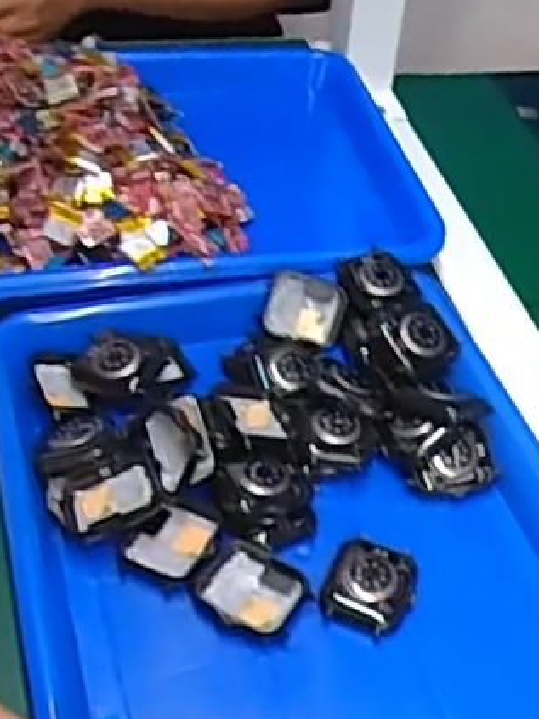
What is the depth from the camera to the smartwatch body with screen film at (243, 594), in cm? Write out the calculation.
Edges: (204, 564), (291, 618)
Physical size parallel to the image plane: about 4.6 cm
Size in pixels = sqrt((291 - 204)^2 + (618 - 564)^2) = 102 px
Focal length: about 990 px
Depth = focal length * physical size / size in pixels = 990 * 4.6 / 102 = 44.6 cm
